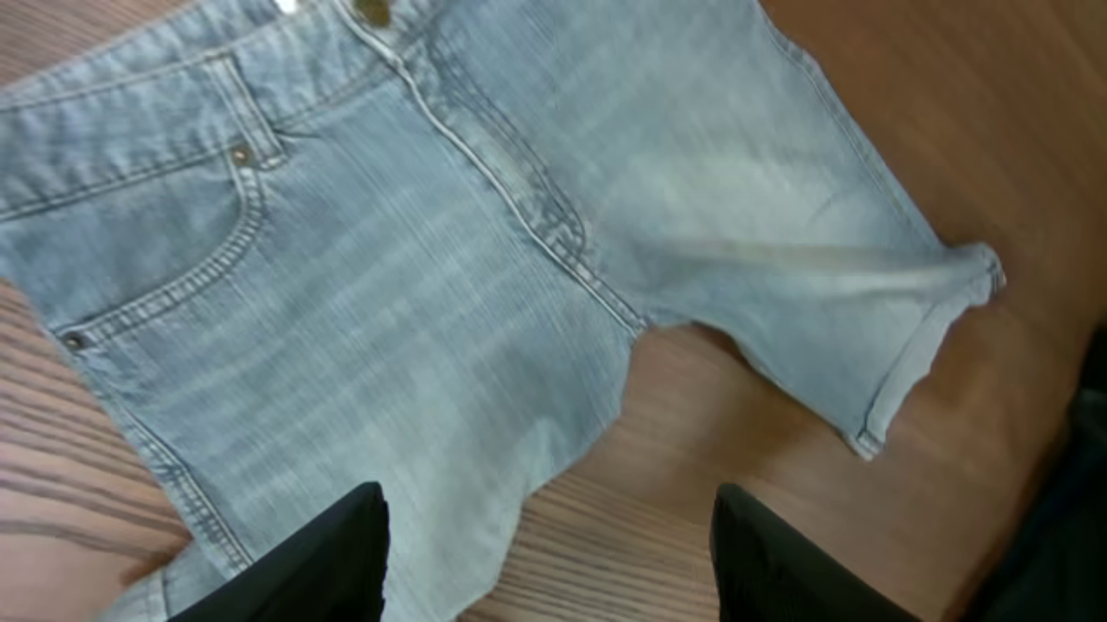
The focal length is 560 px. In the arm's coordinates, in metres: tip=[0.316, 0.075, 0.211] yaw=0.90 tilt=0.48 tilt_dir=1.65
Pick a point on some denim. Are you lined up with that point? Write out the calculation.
Denim: at (358, 225)
Going straight down, the gripper lands at: (402, 320)
Gap right in the picture ≈ -0.021 m
Gap up in the picture ≈ 0.051 m
Picture right, in the arm's axes = (cos(yaw), sin(yaw)) = (cos(0.90), sin(0.90)) = (0.622, 0.783)
Picture up, in the arm's axes = (-sin(yaw), cos(yaw)) = (-0.783, 0.622)
Move = gap right × picture right + gap up × picture up = -0.021 × (0.622, 0.783) + 0.051 × (-0.783, 0.622) = (-0.053, 0.015) m
Target = tip + move = (0.316, 0.075) + (-0.053, 0.015) = (0.263, 0.090) m
Length of the move = √((-0.053)² + 0.015²) = 0.055 m
Lined up (within 0.02 m)? 0.055 ≥ 0.02, so no
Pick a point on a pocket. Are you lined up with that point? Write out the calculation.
Pocket: at (116, 253)
Going straight down, the gripper lands at: (402, 320)
Gap right in the picture ≈ -0.127 m
Gap up in the picture ≈ 0.037 m
Picture right, in the arm's axes = (cos(yaw), sin(yaw)) = (cos(0.90), sin(0.90)) = (0.622, 0.783)
Picture up, in the arm's axes = (-sin(yaw), cos(yaw)) = (-0.783, 0.622)
Move = gap right × picture right + gap up × picture up = -0.127 × (0.622, 0.783) + 0.037 × (-0.783, 0.622) = (-0.108, -0.076) m
Target = tip + move = (0.316, 0.075) + (-0.108, -0.076) = (0.208, -0.001) m
Length of the move = √((-0.108)² + (-0.076)²) = 0.132 m
Lined up (within 0.02 m)? 0.132 ≥ 0.02, so no
